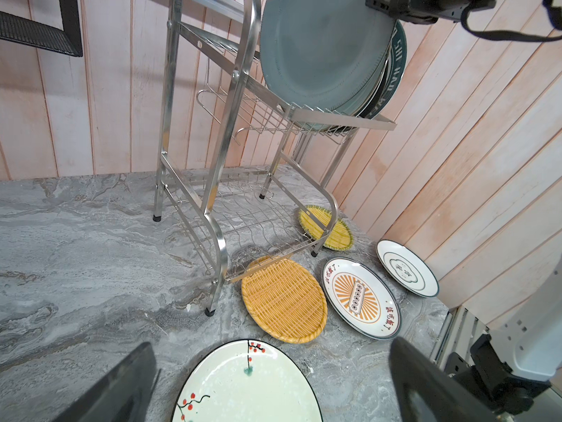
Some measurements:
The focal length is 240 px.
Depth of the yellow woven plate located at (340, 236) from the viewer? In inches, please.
27.4 in
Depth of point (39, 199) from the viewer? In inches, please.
16.4 in
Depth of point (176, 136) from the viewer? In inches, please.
24.7 in
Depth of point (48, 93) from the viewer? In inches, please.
16.5 in
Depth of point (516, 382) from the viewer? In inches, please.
14.7 in
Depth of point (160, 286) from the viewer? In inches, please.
15.4 in
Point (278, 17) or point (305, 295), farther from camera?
Point (305, 295)
